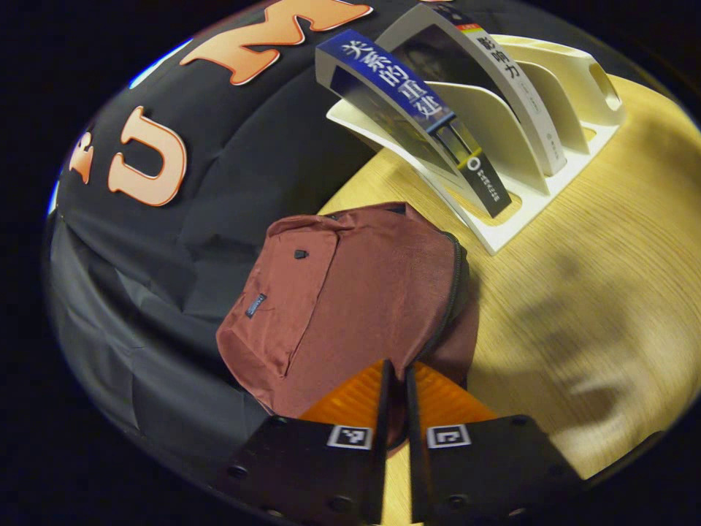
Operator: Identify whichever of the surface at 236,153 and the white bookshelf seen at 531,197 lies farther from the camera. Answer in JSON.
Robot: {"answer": "surface at 236,153"}
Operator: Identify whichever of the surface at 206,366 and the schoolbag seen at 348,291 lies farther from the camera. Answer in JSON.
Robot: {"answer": "surface at 206,366"}
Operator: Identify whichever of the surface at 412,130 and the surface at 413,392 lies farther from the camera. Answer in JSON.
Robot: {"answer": "surface at 412,130"}
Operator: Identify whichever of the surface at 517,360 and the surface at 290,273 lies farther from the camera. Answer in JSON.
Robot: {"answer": "surface at 290,273"}
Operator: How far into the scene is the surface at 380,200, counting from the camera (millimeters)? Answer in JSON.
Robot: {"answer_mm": 403}
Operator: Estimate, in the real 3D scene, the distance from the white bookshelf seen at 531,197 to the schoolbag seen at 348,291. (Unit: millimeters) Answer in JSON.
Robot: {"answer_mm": 213}
